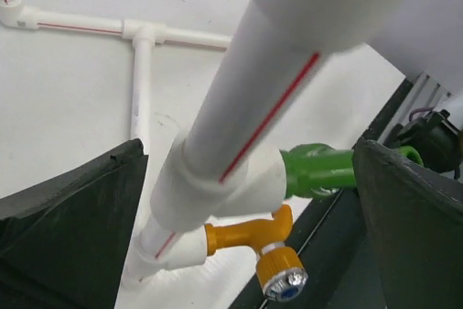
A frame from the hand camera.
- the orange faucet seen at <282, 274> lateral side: Right
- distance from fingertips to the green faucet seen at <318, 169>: 2.5 inches
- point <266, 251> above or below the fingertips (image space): Below
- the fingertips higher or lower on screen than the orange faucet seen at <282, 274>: Higher
